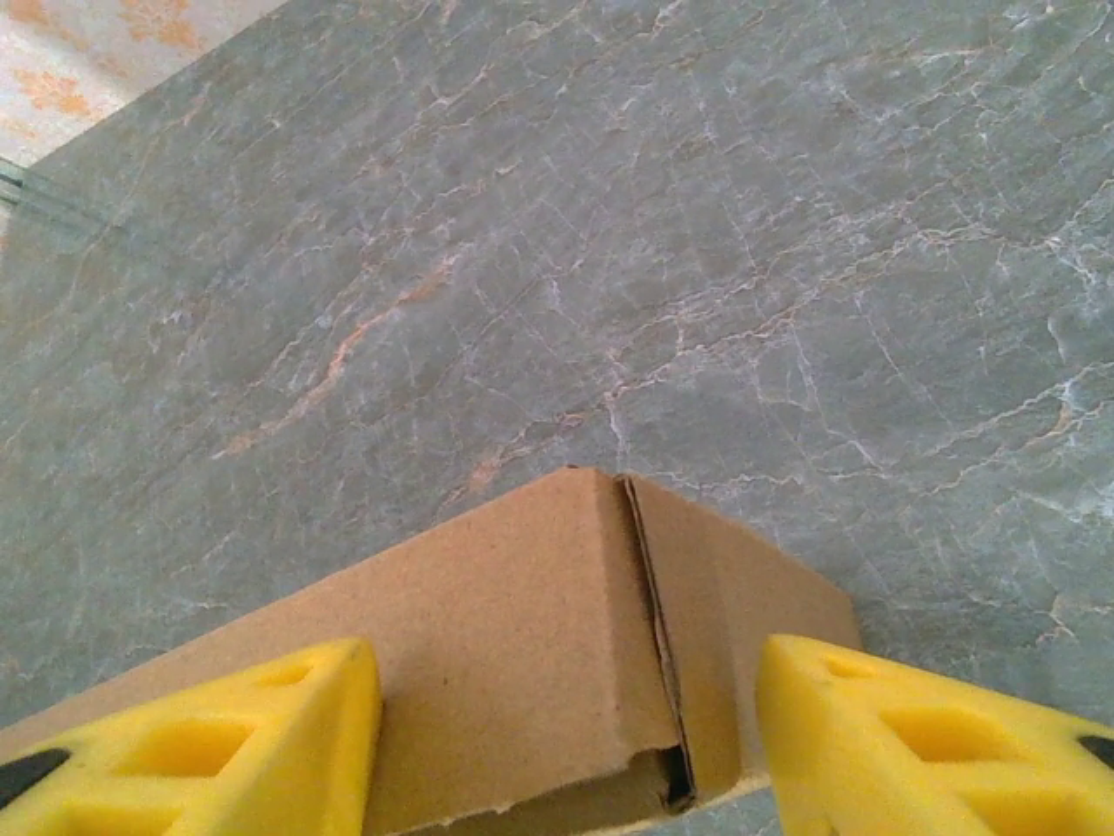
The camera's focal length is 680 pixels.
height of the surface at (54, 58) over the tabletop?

Its height is 5.2 centimeters.

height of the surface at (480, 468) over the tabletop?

Its height is 0.0 centimeters.

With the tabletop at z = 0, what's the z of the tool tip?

The drop is 13.4 centimeters.

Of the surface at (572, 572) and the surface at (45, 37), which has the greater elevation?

It's the surface at (572, 572).

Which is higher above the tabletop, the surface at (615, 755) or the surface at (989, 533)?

It's the surface at (615, 755).

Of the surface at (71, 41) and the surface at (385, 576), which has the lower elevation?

It's the surface at (71, 41).

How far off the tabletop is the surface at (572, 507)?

Its height is 13.7 centimeters.

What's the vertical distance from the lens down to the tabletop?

It's 22.1 centimeters up.

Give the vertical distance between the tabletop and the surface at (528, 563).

Its height is 13.9 centimeters.

